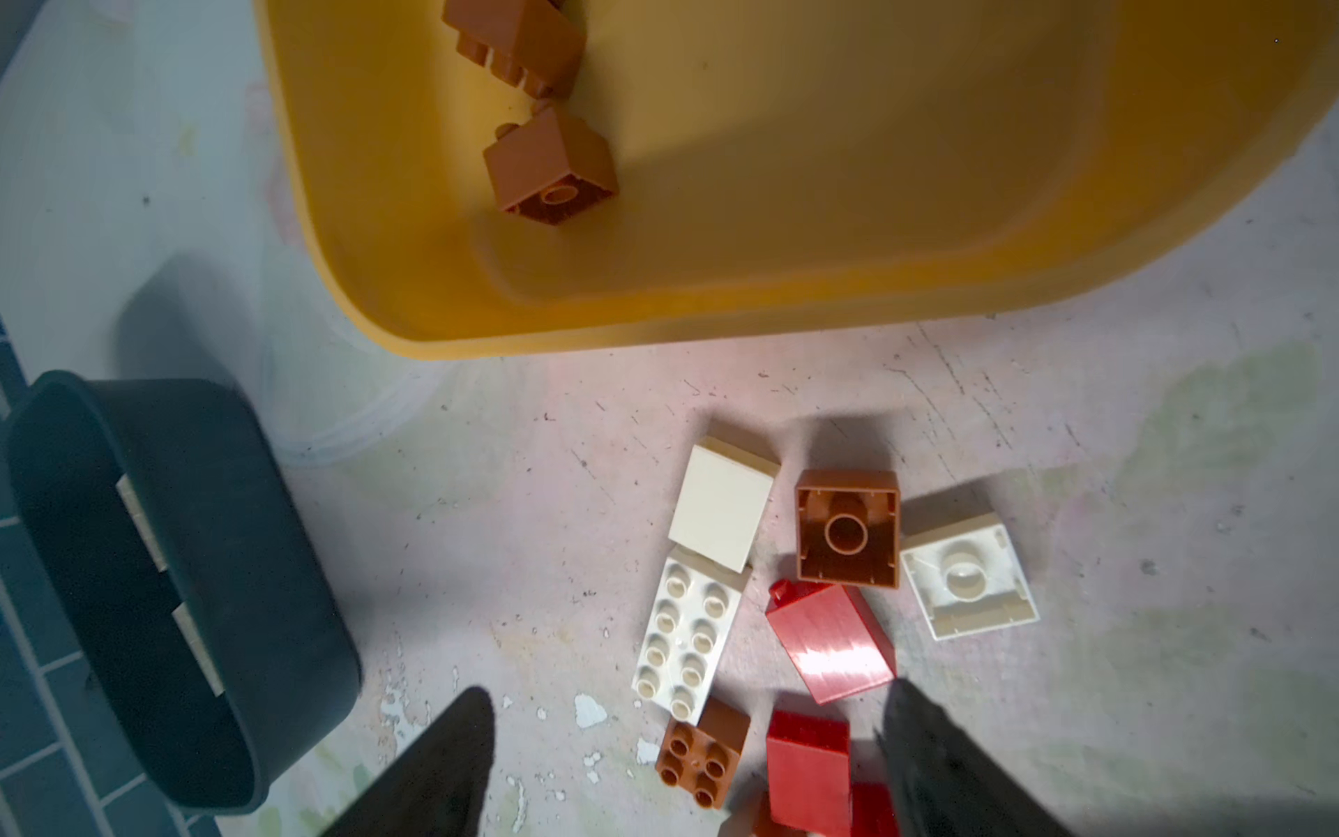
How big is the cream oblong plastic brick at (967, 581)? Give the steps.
True size ≈ 3.6 cm
Opposite edges: (952, 524), (981, 631)
Size in the image = √((981 − 952)² + (631 − 524)²) = 111 px
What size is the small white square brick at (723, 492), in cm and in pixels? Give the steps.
True size ≈ 4.2 cm
Opposite edges: (702, 554), (739, 448)
Size in the image = √((739 − 702)² + (554 − 448)²) = 112 px
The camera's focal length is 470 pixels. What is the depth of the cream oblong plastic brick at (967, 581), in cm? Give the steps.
Depth = focal length × true size / size in the image = 470 × 3.6 / 111 = 15.2 cm
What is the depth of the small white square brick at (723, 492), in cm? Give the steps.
Depth = focal length × true size / size in the image = 470 × 4.2 / 112 = 17.6 cm
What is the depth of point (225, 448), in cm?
26.2
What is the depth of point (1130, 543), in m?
0.147
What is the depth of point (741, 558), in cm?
18.1
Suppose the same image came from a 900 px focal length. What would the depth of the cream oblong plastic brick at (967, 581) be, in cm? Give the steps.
Depth = focal length × true size / size in the image = 900 × 3.6 / 111 = 29.2 cm
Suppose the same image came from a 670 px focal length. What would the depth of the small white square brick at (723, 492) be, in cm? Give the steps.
Depth = focal length × true size / size in the image = 670 × 4.2 / 112 = 25.1 cm
